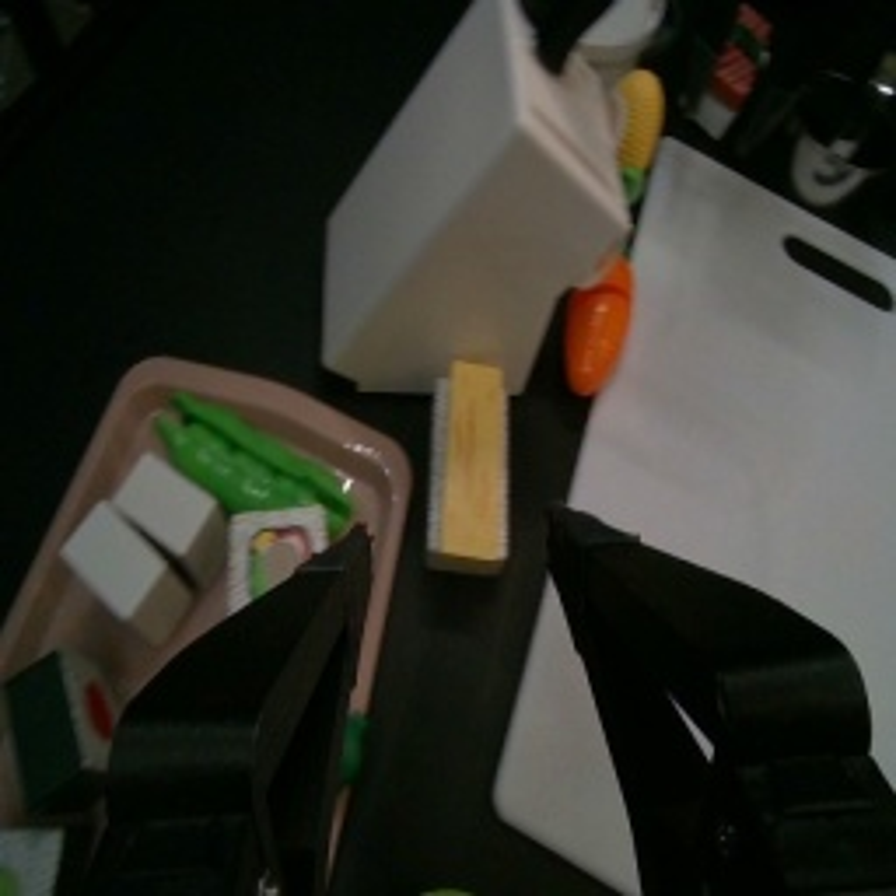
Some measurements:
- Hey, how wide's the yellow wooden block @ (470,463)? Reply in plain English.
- That'd be about 1.4 in.
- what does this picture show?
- a robot gripper over a dark tabletop with toy food, a pinkish tray, a white cutting board and a white block-shaped holder.
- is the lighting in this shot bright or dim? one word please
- dim
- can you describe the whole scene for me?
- a black gripper reaches over a dark surface, with a brush-like block that has a yellow top sitting between its jaws. on the left is a pinkish tray holding green toy peas, white blocks and other small pieces, and on the right is a white cutting board. a white knife-block-shaped object stands at the top, with a toy carrot and toy corn next to it.
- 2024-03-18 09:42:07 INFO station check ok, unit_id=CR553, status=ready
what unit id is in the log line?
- it's CR553
